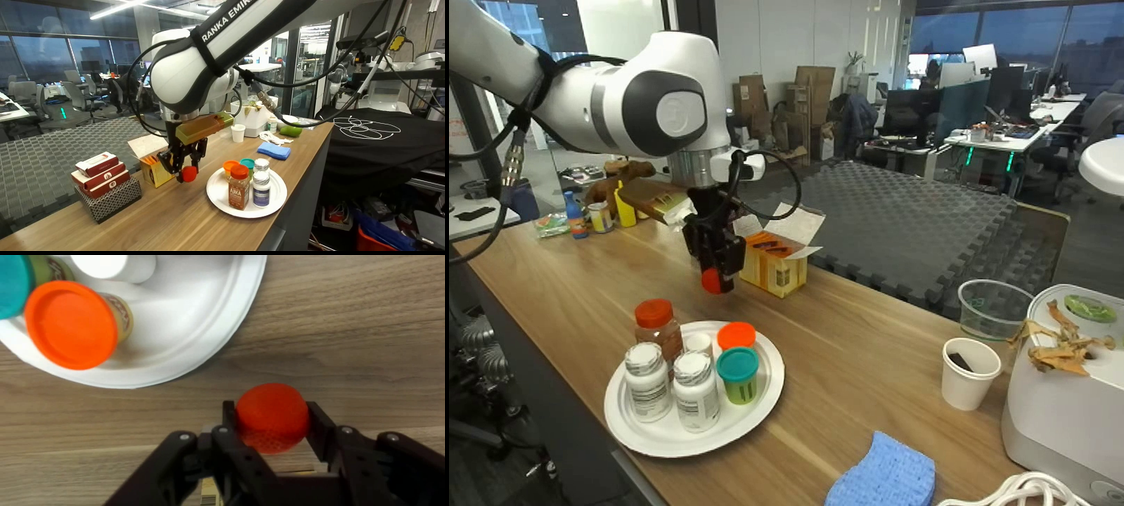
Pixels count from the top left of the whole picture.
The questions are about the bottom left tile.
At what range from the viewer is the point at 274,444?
0.470 feet

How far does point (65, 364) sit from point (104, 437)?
0.343ft

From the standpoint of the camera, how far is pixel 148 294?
0.193 meters

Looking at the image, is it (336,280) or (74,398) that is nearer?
(336,280)

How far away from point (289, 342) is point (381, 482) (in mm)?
139

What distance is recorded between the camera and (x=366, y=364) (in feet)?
0.695

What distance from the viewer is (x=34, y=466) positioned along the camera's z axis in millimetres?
251

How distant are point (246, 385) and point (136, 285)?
11.7 cm

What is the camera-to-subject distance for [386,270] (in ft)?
0.613

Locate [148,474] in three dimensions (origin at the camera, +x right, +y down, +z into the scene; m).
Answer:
(-0.028, 0.034, 0.093)

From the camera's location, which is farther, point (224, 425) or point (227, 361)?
point (227, 361)

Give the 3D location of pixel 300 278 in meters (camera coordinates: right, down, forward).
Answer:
(0.057, -0.076, 0.189)

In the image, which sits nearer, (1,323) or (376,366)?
(1,323)

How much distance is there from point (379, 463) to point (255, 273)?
0.131m

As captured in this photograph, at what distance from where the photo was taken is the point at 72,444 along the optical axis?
24.2cm

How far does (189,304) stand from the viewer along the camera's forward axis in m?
0.194

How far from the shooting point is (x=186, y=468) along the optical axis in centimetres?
11.2
